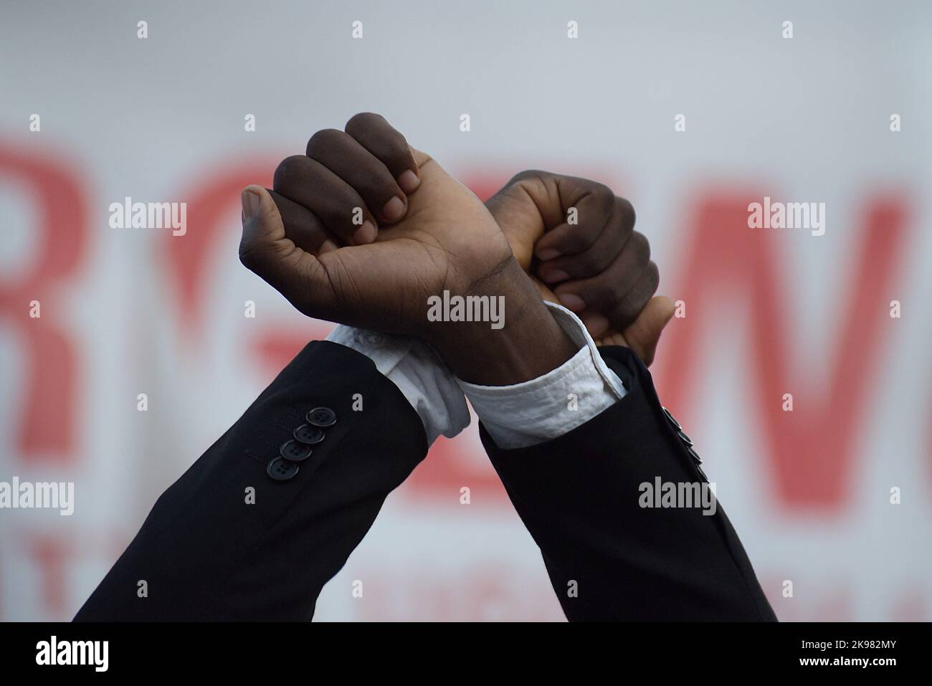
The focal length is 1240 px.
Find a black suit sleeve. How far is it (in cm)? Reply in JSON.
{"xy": [284, 515], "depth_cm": 77.7}
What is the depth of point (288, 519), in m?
0.778
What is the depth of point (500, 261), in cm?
83.5
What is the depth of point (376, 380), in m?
0.826
